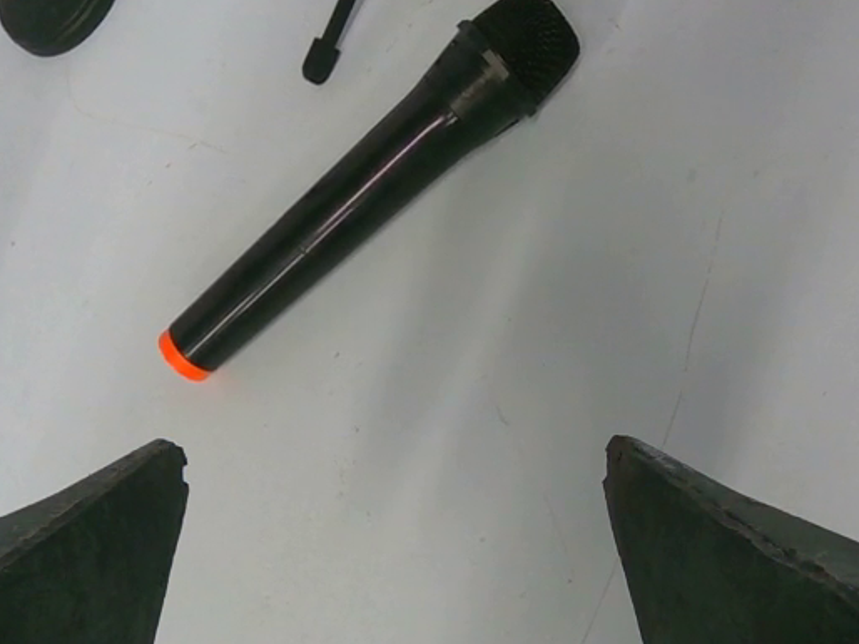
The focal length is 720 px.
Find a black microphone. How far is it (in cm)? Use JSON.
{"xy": [502, 66], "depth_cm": 29.2}
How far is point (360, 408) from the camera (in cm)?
34.4
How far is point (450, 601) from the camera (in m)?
0.311
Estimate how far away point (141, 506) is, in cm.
12.3
